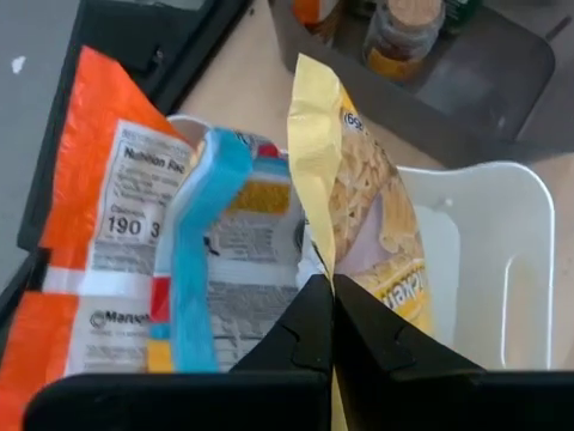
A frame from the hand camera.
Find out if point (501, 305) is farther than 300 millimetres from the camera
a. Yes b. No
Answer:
b
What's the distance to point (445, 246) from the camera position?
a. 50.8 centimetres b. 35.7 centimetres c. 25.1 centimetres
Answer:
c
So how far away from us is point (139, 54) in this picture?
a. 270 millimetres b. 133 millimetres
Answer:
a
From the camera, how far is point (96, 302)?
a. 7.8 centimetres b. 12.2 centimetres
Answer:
b
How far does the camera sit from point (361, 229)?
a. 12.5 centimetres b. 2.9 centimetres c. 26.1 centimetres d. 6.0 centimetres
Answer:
a
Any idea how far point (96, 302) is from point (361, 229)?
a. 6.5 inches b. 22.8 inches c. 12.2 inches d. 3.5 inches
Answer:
d
